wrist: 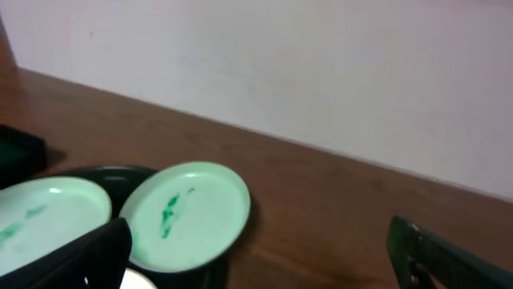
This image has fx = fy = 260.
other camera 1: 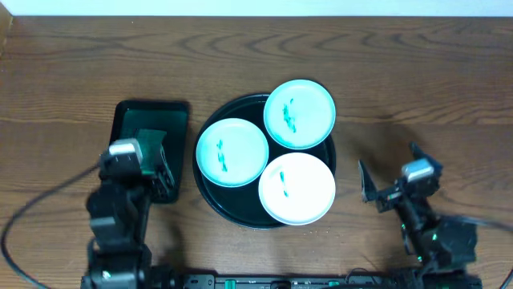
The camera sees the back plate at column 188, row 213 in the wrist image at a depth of 0.386 metres.
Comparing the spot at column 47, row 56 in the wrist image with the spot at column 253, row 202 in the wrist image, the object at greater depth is the spot at column 47, row 56 in the wrist image.
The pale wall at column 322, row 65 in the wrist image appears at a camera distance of 0.545 metres.
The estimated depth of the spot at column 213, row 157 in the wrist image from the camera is 0.556 metres.
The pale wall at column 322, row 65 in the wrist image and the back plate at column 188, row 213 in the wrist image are 0.392 metres apart.
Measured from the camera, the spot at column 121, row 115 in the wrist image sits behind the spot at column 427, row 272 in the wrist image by 0.593 metres.
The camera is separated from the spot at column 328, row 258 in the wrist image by 0.376 metres.
